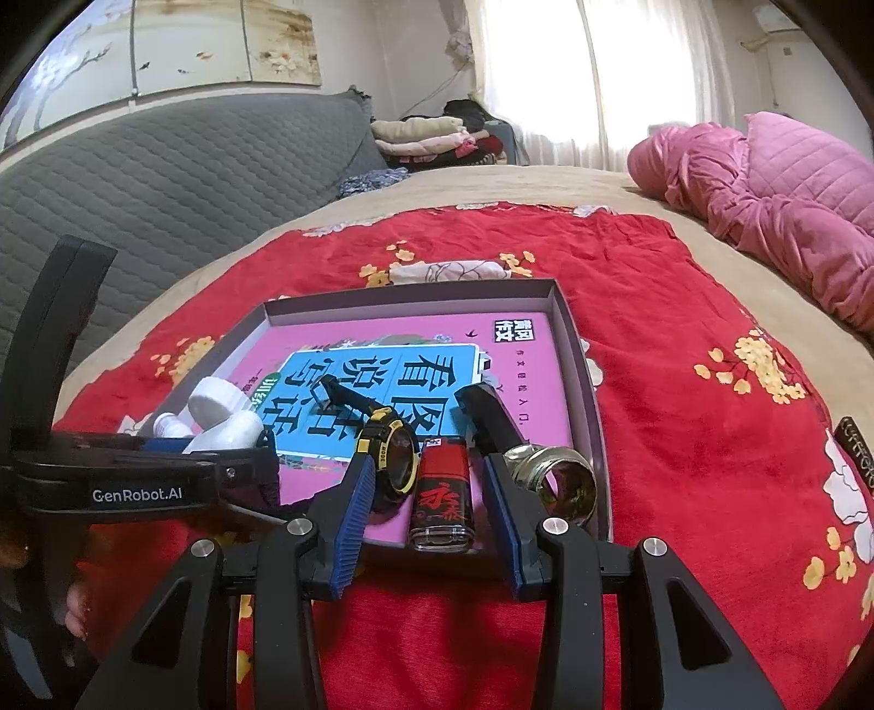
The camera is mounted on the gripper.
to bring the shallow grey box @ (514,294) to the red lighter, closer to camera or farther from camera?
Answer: closer
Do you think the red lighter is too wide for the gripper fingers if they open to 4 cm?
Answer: no
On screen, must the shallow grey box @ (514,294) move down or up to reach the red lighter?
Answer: down
